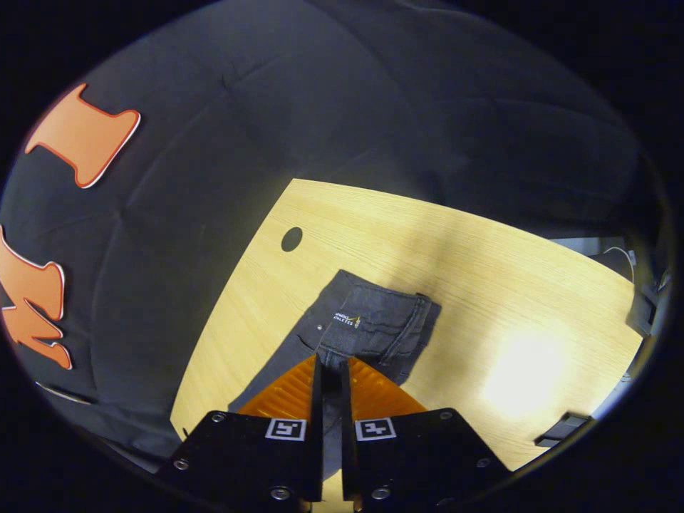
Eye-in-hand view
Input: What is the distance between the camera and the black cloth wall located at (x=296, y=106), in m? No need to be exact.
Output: 0.38 m
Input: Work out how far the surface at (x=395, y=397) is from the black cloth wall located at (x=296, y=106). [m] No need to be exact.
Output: 0.55 m
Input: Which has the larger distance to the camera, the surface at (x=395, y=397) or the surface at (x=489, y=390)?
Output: the surface at (x=489, y=390)
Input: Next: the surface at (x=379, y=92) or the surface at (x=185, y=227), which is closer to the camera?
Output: the surface at (x=185, y=227)
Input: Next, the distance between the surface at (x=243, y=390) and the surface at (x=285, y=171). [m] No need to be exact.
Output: 0.54 m
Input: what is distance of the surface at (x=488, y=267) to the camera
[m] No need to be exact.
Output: 0.22 m
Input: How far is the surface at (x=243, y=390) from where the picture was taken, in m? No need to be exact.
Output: 0.32 m
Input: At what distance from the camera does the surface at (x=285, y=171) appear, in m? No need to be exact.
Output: 0.49 m
